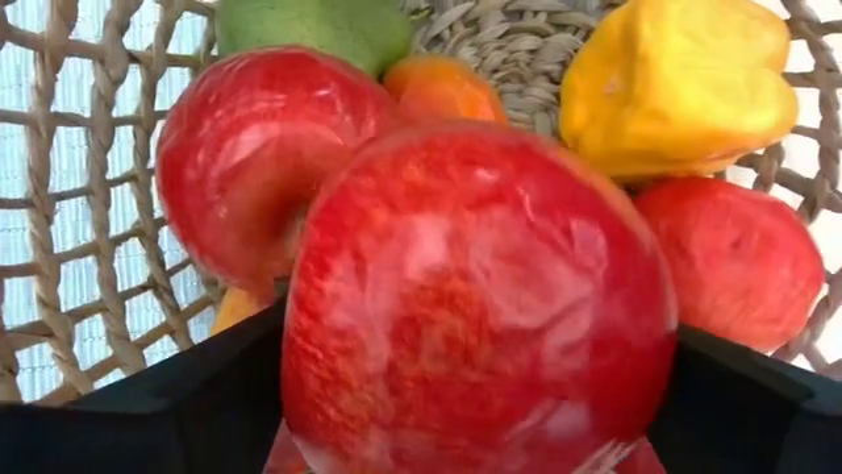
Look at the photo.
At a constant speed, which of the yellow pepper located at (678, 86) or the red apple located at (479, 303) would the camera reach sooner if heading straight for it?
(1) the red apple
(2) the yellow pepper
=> 1
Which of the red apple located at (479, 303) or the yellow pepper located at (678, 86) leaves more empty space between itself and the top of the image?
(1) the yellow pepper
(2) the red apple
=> 2
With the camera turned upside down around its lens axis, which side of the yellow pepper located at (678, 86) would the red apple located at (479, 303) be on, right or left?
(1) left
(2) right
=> 2
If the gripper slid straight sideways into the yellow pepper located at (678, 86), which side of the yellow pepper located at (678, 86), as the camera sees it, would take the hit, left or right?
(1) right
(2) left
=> 2
